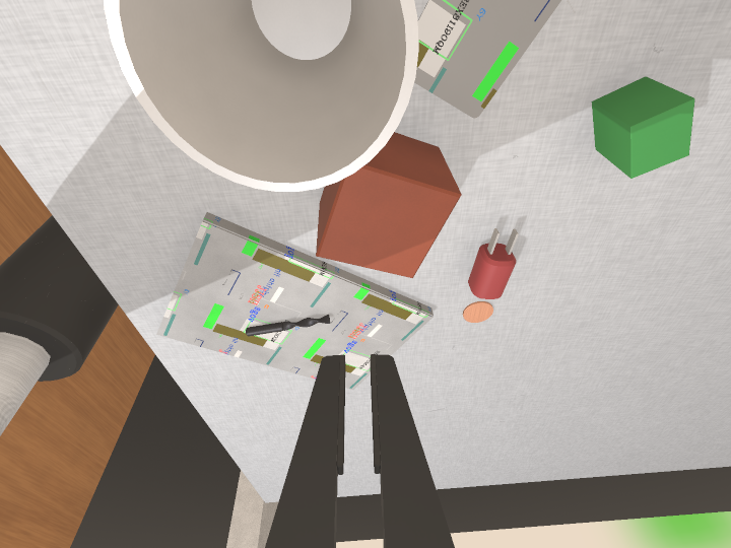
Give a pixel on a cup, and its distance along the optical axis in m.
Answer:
[270,81], 0.151 m

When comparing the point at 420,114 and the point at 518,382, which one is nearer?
the point at 420,114

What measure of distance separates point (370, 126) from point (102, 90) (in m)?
0.160

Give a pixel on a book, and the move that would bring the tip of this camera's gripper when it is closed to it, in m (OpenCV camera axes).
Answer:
[278,289], offset (-0.061, -0.020, 0.135)

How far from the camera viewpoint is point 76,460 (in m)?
0.611

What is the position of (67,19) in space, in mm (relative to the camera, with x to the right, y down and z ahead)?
(-133, -113, 164)

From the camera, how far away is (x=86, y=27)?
16.7 centimetres

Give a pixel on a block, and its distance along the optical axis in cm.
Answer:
(388,208), 17.4 cm

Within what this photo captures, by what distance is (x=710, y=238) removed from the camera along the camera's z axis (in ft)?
0.893

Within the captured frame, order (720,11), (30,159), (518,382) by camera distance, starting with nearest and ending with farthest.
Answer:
1. (720,11)
2. (30,159)
3. (518,382)

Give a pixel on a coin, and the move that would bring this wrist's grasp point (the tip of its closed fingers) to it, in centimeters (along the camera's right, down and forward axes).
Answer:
[477, 312], offset (9.7, 0.1, 17.6)

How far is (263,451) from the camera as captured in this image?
0.474 meters

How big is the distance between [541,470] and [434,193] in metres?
0.584

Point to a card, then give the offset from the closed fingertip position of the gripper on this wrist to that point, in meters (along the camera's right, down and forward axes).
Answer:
(475,47), offset (0.056, -0.142, 0.045)

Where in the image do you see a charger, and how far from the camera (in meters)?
[492, 267], 0.247 meters

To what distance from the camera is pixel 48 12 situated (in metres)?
0.162

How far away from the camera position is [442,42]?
0.177 metres

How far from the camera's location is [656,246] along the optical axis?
0.274 meters

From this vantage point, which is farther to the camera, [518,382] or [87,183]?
[518,382]

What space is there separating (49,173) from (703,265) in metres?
0.456

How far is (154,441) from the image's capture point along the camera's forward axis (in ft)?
6.890

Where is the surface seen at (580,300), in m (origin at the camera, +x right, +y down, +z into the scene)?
(0.181, 0.023, 0.311)

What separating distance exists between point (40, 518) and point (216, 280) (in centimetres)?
58.1
